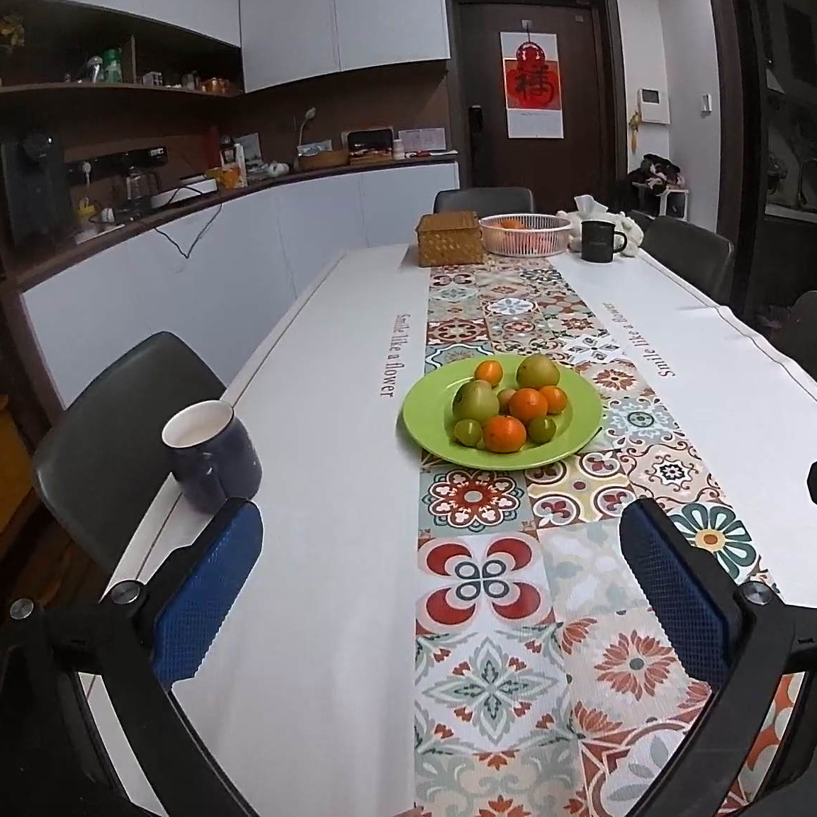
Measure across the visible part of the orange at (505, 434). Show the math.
Real span ≈ 4.2 cm
Edges: (482, 434), (526, 434)
Span in the image = 526 - 482 = 44 px
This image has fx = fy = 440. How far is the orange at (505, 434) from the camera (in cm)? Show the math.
Distance = focal length · real span / span in the image = 440 · 4.2 / 44 = 42.0 cm
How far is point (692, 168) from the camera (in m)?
1.811
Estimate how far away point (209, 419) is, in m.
0.382
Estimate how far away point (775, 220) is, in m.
1.592
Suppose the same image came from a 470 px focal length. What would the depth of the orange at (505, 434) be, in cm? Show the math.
Distance = focal length · real span / span in the image = 470 · 4.2 / 44 = 44.9 cm
